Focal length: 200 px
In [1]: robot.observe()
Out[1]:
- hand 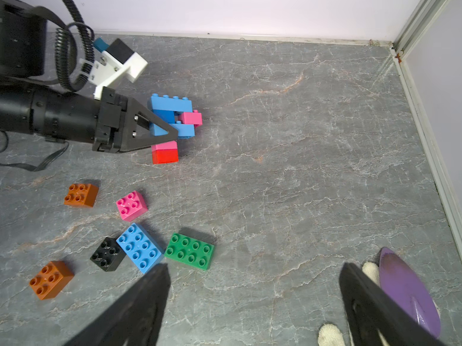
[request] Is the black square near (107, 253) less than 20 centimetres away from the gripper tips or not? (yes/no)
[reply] No.
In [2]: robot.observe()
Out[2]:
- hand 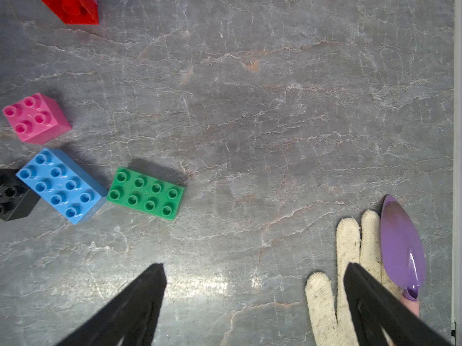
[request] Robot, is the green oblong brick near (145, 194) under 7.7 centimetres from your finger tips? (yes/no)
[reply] No.
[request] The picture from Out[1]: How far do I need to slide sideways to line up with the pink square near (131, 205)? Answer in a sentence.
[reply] The lateral shift required before the jaws line up with the pink square near (131, 205) is 18.7 centimetres to the left.
